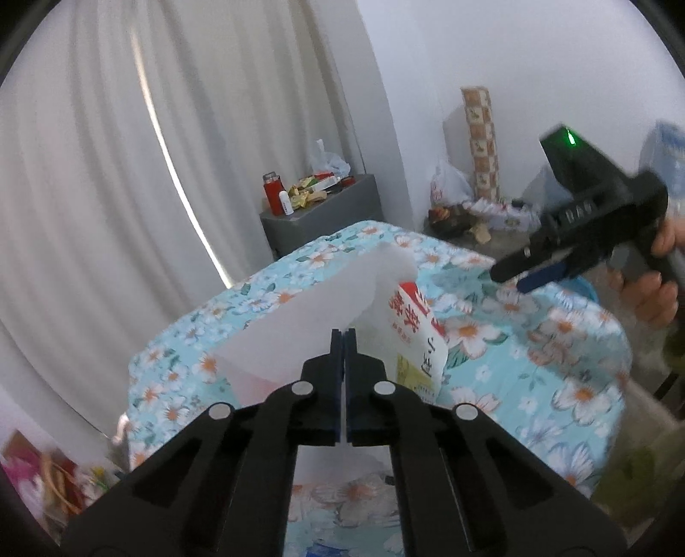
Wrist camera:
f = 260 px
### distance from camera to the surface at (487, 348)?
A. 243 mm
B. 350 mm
A. 243 mm

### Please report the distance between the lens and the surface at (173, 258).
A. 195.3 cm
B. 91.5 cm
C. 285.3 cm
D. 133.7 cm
B. 91.5 cm

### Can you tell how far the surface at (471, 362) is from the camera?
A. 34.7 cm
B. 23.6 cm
B. 23.6 cm

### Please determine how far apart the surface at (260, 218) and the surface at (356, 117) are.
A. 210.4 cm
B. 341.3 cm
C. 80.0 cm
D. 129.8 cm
C. 80.0 cm

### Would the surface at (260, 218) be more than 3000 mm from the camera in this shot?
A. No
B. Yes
A. No

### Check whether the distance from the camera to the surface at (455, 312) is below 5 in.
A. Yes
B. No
B. No

